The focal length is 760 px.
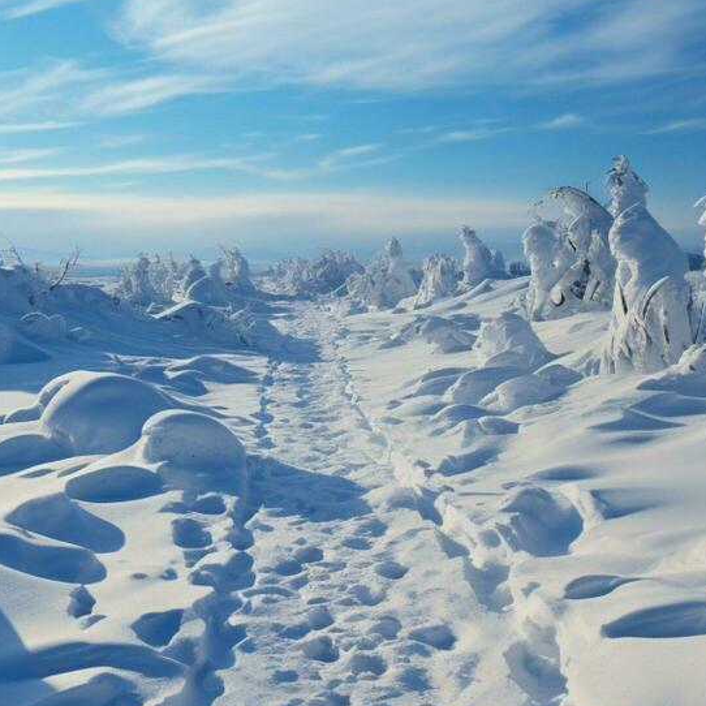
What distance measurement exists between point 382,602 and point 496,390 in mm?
7335

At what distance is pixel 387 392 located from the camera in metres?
15.6

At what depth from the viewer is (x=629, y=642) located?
13.3 feet

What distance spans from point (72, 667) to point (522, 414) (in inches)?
317

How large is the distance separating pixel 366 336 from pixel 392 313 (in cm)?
1069

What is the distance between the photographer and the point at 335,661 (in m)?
4.56

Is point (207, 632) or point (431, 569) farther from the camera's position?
point (431, 569)

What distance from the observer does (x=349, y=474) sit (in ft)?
30.4

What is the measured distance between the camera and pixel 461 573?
5830 millimetres

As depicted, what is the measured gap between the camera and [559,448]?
340 inches

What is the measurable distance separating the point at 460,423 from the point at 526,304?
16637 mm

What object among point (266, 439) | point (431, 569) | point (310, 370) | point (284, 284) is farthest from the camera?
point (284, 284)

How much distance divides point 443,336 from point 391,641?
15647mm

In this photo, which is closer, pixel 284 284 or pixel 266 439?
pixel 266 439

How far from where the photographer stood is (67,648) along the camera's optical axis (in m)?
4.25

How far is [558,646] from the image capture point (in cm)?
453

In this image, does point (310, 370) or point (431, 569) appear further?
point (310, 370)

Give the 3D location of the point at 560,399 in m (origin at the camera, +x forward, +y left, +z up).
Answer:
(11.77, -3.19, -0.73)

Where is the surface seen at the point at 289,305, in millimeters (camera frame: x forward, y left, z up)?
(54341, 4551, 3323)

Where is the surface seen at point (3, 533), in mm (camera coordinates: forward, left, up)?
(5761, 2747, -1420)

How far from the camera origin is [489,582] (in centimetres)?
571

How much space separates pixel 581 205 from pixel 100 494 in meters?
18.9

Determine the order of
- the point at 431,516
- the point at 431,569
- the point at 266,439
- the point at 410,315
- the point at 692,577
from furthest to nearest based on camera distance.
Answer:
1. the point at 410,315
2. the point at 266,439
3. the point at 431,516
4. the point at 431,569
5. the point at 692,577
